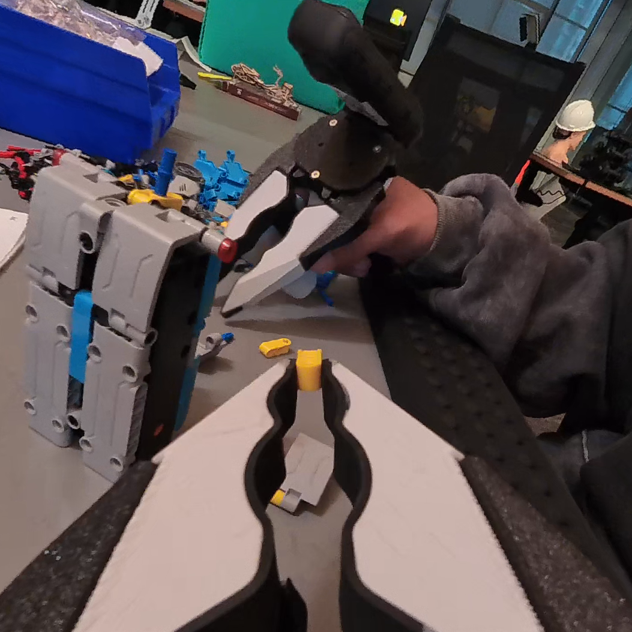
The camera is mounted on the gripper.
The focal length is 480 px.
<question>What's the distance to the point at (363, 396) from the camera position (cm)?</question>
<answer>Around 11 centimeters.</answer>
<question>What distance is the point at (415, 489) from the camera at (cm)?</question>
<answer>Around 8 centimeters.</answer>
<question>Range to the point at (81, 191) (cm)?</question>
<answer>The camera is 17 centimeters from the point at (81, 191).</answer>
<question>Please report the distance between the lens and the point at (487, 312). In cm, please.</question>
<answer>Close to 41 centimeters.</answer>
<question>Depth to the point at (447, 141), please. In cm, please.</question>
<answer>Somewhere near 150 centimeters.</answer>
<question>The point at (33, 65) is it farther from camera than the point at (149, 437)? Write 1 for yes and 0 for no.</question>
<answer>1</answer>
